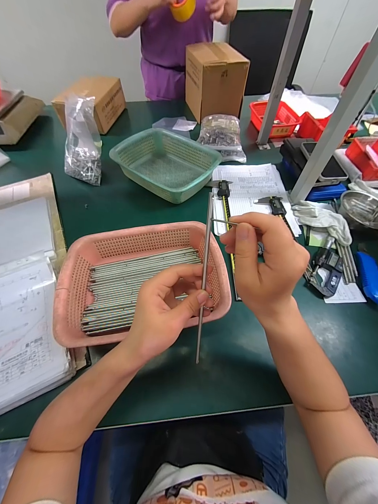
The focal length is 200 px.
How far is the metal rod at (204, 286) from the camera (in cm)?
23.0
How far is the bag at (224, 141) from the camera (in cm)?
68.3
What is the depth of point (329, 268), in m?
0.419
